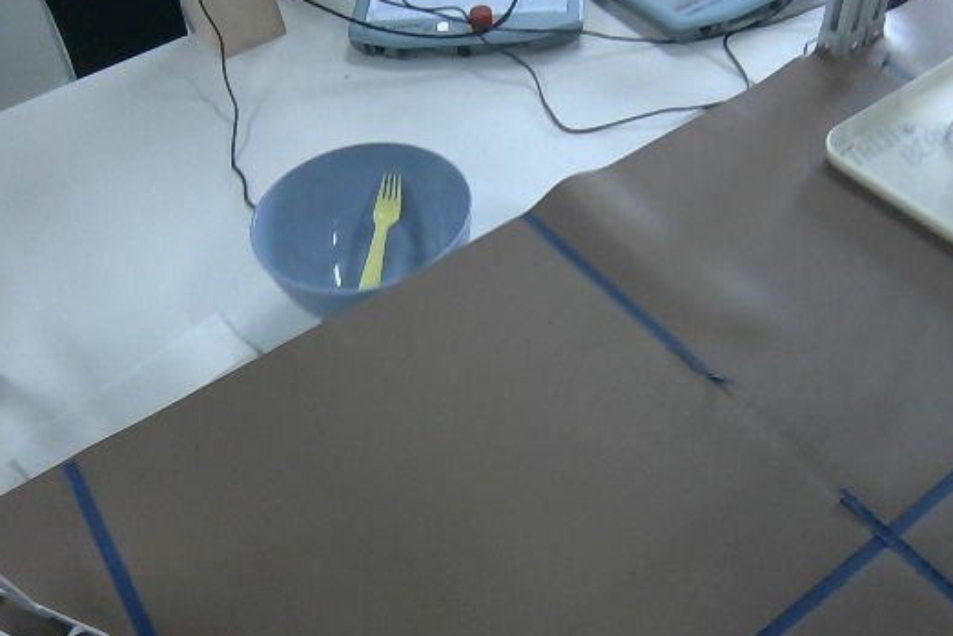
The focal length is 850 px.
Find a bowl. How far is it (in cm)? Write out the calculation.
Position in the image: (314, 219)
Opposite edges: (265, 265), (456, 169)
Size in pixels = sqrt((456 - 265)^2 + (265 - 169)^2) = 214 px
True size: about 19.5 cm
Distance from the camera = focal length * true size / size in pixels = 850 * 19.5 / 214 = 77.5 cm
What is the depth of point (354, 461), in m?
0.58
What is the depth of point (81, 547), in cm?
55.3
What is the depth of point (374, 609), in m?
0.52
